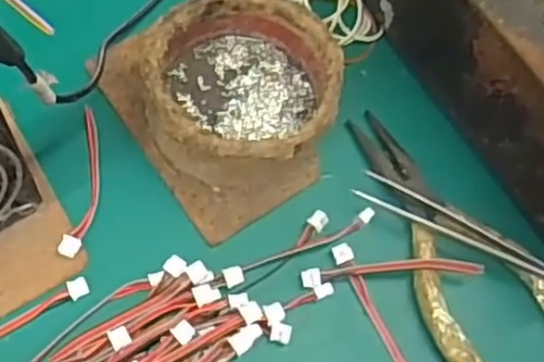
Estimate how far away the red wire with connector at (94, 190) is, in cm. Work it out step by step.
Edge pixels: (93, 109), (66, 256)
Actual span ≈ 6.7 cm
Apparent span = √((93 − 66)² + (256 − 109)²) = 149 px
Focal length ≈ 730 px
Distance from the camera = focal length × actual span / apparent span = 730 × 6.7 / 149 = 32.8 cm
